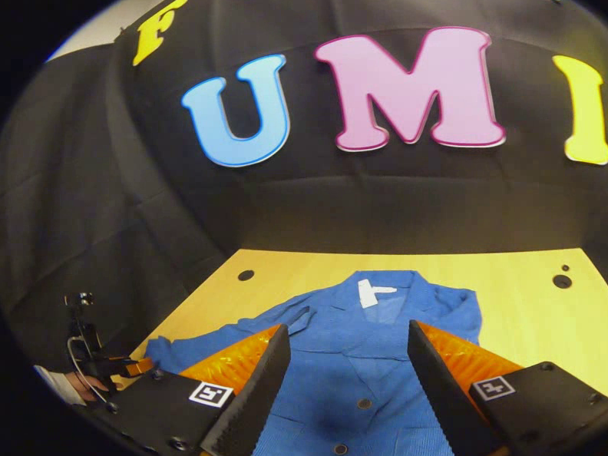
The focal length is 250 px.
What's the distance from my viewpoint to the spot at <328, 87>?
0.445m.
Which one is more in the foreground, the spot at <441, 262> or the spot at <383, 247>?
The spot at <441, 262>.
What's the distance between the spot at <338, 373> and the spot at <383, 247>?
0.418m.
Out of the spot at <338, 373> and the spot at <335, 257>, which one is the farther away?
The spot at <335, 257>.
